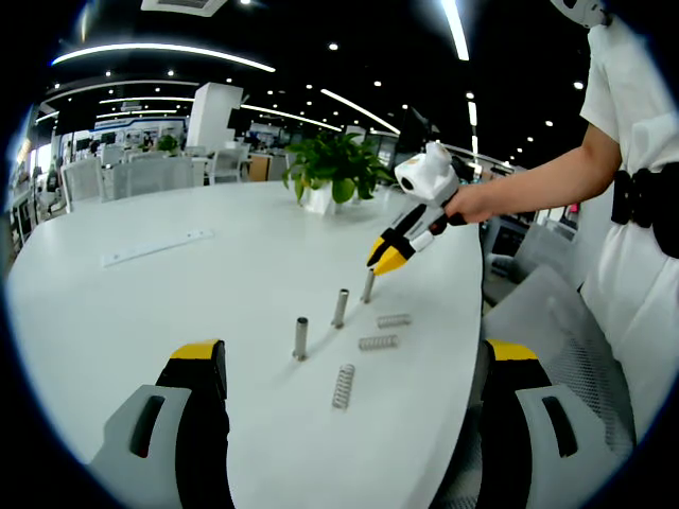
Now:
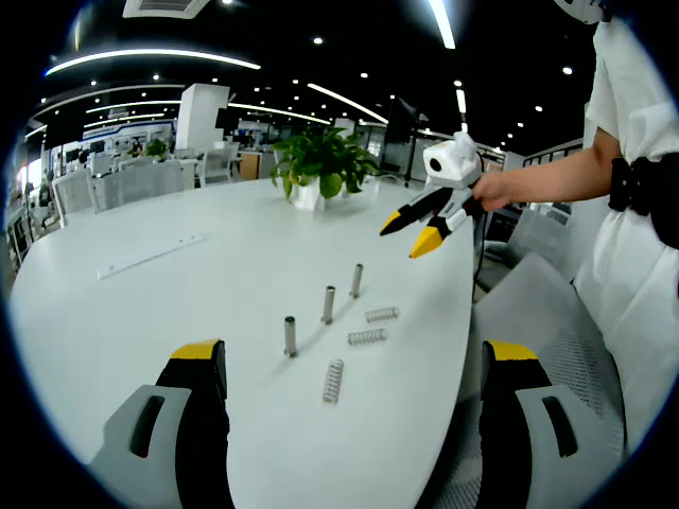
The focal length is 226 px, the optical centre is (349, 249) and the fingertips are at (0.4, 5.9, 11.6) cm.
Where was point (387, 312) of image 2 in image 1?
[399, 318]
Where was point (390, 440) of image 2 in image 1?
[400, 448]
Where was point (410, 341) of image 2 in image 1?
[421, 349]
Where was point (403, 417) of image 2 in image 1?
[414, 424]
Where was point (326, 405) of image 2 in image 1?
[335, 410]
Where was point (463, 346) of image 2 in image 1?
[472, 355]
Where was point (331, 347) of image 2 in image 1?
[342, 351]
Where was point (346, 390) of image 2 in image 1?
[356, 396]
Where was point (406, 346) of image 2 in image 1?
[417, 353]
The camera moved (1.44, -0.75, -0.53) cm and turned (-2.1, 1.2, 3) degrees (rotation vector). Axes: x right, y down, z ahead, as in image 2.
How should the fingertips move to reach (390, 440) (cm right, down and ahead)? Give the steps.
Same point in image 1: (400, 448)
Lens distortion: too large to triangulate
Depth ≈ 15.6 cm
Right of the camera ≈ 4.0 cm
Down from the camera ≈ 18.4 cm
Offset = (right, down, depth) - fingertips = (4.0, 18.4, 15.6) - (0.4, 5.9, 11.6) = (3.6, 12.5, 4.0) cm
Is that point where the fingertips would close? no
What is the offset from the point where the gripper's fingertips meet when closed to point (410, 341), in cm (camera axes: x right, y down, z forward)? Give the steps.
Same point in image 1: (421, 349)
Lens distortion: too large to triangulate
Depth ≈ 29.0 cm
Right of the camera ≈ 8.5 cm
Down from the camera ≈ 13.0 cm
Offset = (right, down, depth) - fingertips = (8.5, 13.0, 29.0) - (0.4, 5.9, 11.6) = (8.1, 7.1, 17.4) cm
Is that point where the fingertips would close? no
